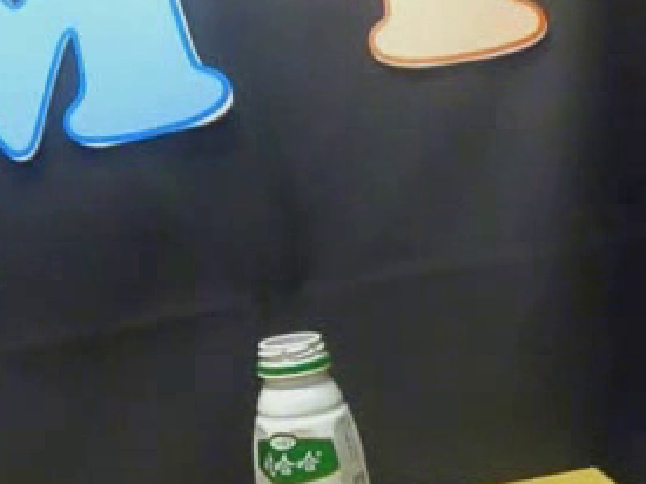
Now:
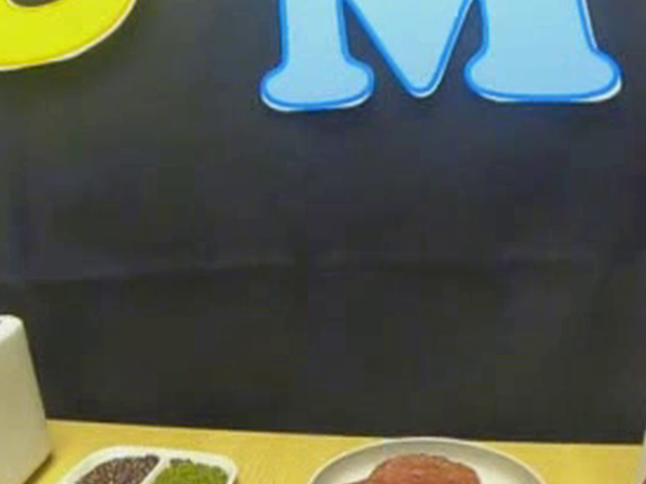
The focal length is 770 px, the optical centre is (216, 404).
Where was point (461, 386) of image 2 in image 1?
[124, 474]
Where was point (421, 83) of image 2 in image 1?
[22, 145]
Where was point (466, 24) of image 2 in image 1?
[62, 71]
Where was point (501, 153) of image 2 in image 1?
[122, 203]
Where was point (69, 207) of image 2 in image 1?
out of view
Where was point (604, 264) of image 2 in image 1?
[253, 306]
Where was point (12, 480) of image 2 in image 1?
out of view
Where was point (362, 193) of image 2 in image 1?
out of view
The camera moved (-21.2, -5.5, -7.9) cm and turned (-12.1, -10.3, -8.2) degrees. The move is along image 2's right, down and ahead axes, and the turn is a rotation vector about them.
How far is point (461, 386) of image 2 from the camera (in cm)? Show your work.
In image 1: (124, 474)
Lens distortion: too large to triangulate
Depth by eye ≈ 76.4 cm
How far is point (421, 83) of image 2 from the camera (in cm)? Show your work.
In image 1: (22, 145)
Lens distortion: too large to triangulate
Depth by eye ≈ 65.5 cm
